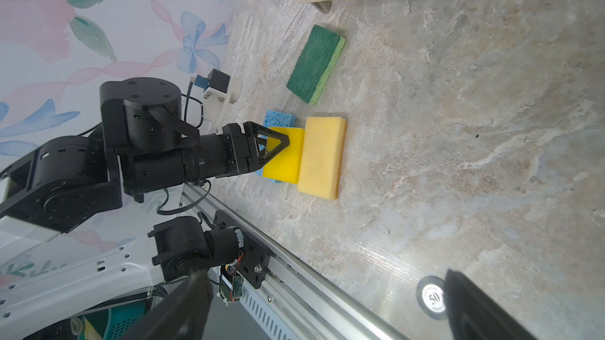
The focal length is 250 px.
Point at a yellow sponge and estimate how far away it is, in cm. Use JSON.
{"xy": [324, 135], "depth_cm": 38.4}
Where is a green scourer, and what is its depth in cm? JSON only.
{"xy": [317, 61], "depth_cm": 42.0}
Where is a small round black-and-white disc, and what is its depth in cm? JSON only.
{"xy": [430, 287], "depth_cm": 27.7}
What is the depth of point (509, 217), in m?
0.244
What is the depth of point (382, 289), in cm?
31.2
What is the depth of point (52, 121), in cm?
49.3
